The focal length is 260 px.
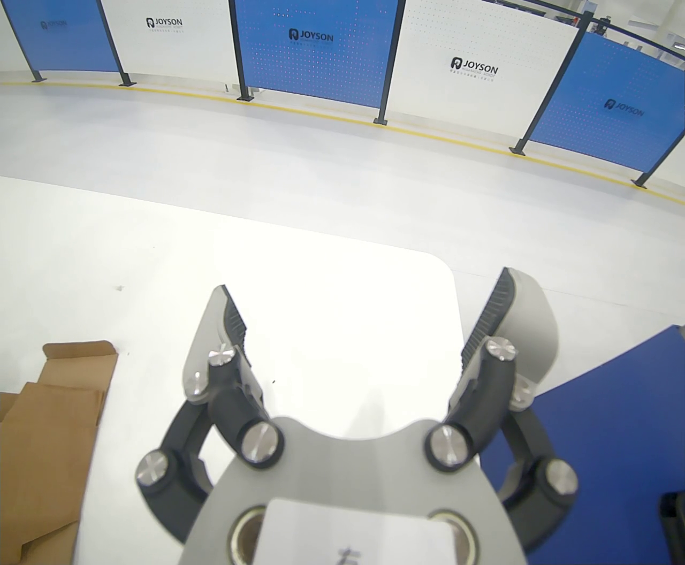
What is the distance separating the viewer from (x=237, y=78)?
2613 mm

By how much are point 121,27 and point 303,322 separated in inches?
158.39

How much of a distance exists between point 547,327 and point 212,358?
0.11 metres

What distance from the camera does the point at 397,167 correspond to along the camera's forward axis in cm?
209.2

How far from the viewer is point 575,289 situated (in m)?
1.41

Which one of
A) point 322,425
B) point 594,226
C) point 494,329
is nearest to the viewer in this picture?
point 494,329

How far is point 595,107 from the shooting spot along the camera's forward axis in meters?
2.12

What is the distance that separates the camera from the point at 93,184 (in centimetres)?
153.7

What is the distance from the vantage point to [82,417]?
226 millimetres

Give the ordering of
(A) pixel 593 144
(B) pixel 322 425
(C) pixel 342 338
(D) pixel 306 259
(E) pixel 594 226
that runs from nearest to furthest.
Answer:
(B) pixel 322 425, (C) pixel 342 338, (D) pixel 306 259, (E) pixel 594 226, (A) pixel 593 144

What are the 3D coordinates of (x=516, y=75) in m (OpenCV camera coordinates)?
(1.459, -1.724, 2.158)

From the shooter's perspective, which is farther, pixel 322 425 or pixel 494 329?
pixel 322 425

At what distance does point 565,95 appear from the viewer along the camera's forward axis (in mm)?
2136

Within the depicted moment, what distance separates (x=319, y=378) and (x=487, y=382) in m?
0.24

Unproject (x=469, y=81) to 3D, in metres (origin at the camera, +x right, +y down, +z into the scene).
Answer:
(1.090, -1.740, 2.283)

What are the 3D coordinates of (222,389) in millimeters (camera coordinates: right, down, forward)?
(-38, 36, 75)

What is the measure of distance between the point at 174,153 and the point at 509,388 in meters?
2.47

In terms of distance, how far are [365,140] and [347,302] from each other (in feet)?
7.81

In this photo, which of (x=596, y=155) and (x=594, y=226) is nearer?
(x=594, y=226)

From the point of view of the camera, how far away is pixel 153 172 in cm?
169.3

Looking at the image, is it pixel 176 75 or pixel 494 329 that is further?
pixel 176 75

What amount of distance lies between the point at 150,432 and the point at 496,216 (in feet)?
6.74

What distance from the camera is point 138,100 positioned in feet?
8.15
